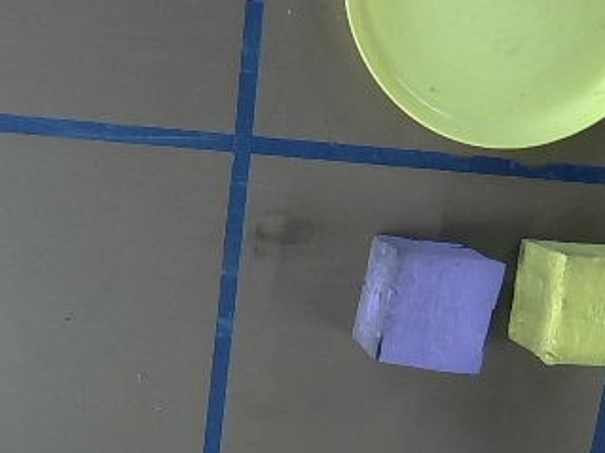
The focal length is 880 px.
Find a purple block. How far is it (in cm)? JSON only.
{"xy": [429, 296], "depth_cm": 45.8}
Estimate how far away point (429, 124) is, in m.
0.474
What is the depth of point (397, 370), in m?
0.528
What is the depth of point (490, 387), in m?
0.532
